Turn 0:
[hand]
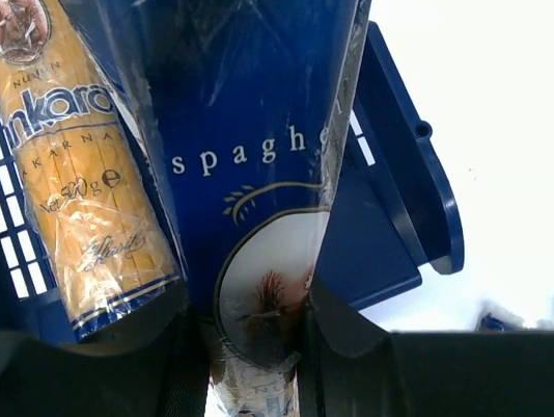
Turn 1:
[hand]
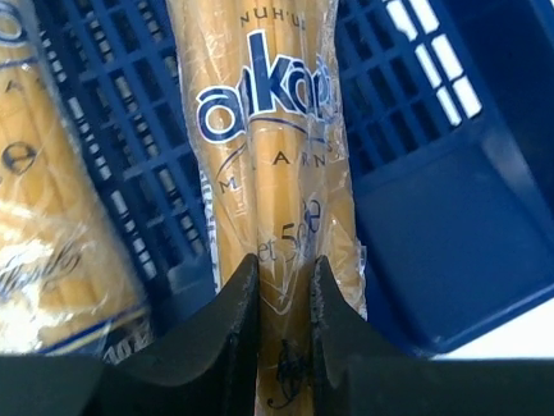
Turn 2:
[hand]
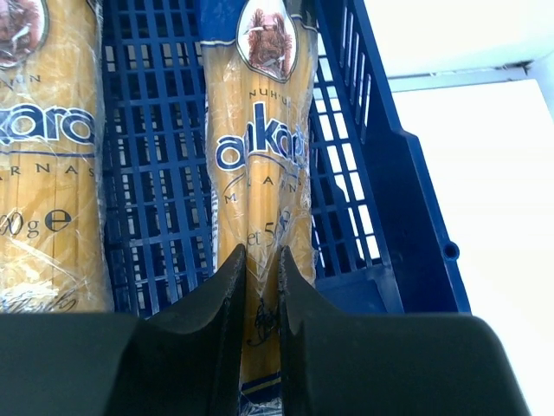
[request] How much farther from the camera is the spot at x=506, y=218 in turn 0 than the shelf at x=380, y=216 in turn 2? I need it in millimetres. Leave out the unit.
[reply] 258
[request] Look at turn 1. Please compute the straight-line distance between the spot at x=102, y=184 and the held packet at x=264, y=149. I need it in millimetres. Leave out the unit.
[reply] 82
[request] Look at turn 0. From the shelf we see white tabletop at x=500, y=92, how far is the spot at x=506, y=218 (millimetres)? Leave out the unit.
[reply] 149
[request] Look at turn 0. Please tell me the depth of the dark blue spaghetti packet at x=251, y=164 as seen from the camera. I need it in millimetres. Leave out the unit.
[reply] 70
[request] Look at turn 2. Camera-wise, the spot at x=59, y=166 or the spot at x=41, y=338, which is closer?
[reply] spot at x=41, y=338
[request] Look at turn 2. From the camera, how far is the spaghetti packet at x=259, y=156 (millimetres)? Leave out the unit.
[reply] 139
